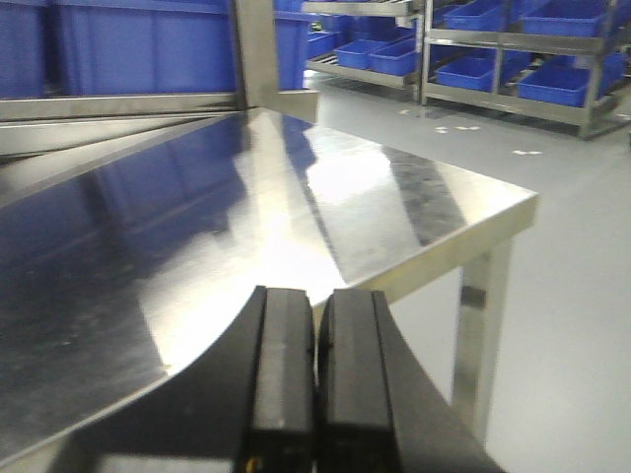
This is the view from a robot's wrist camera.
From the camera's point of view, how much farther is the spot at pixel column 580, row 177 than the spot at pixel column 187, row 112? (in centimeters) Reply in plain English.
Depth difference is 148.4 centimetres.

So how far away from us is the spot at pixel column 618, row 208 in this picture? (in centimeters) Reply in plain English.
It's about 201.1 centimetres away.

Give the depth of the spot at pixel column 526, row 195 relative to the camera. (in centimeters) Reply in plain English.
It's about 47.6 centimetres away.

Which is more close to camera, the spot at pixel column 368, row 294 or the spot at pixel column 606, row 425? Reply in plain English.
Closer: the spot at pixel column 368, row 294

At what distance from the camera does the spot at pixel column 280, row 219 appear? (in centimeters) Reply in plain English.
About 46.2 centimetres.

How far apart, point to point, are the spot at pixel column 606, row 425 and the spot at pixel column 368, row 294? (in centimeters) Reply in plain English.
Somewhere around 128.1 centimetres.

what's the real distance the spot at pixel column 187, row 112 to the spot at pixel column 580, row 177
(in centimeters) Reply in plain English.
Around 211.3 centimetres.

